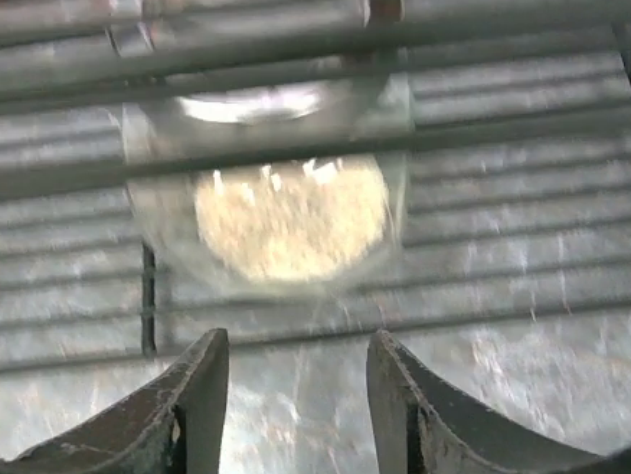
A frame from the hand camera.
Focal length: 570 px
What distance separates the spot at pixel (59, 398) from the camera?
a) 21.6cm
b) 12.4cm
a

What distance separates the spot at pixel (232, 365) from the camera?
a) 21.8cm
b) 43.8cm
a

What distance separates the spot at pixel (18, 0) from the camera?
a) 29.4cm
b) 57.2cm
a

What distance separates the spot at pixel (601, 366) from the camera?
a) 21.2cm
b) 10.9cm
a

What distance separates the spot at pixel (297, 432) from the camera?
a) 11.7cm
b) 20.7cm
b

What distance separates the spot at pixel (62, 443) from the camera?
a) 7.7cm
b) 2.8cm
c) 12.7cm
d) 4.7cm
a

